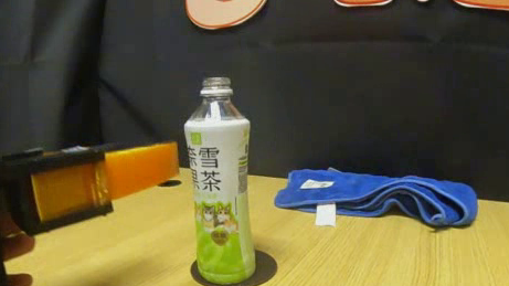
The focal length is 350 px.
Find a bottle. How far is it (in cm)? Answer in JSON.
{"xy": [218, 128], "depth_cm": 28.1}
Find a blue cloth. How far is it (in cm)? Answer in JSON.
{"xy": [433, 200], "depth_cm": 48.3}
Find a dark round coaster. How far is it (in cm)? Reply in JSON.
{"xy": [266, 266], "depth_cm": 37.9}
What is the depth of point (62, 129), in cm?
74.4
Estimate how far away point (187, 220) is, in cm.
51.9
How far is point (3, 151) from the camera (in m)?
0.70
